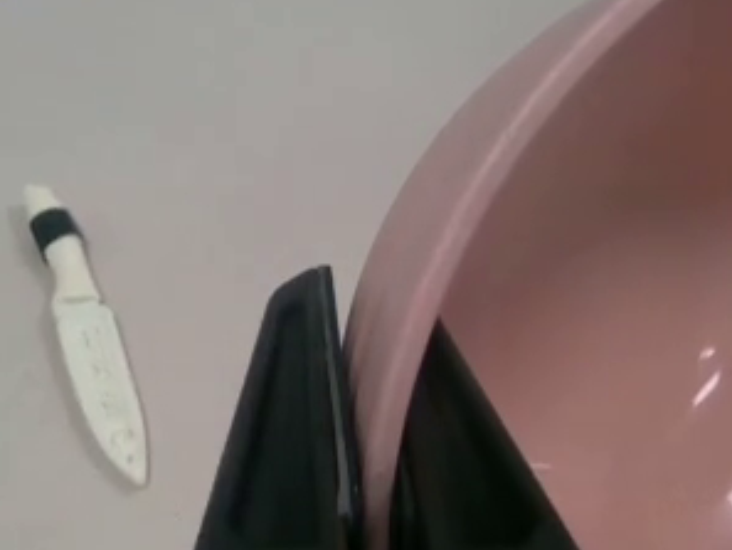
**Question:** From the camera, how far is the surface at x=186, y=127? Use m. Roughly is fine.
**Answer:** 0.55 m.

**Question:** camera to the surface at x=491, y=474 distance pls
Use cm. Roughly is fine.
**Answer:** 8 cm.

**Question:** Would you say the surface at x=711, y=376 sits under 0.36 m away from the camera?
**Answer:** Yes.

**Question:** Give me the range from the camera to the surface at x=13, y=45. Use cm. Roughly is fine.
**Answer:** 62 cm.

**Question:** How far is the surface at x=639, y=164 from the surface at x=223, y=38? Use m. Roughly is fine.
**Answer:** 0.56 m.

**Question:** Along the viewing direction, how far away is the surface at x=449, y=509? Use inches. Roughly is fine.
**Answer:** 3 in.

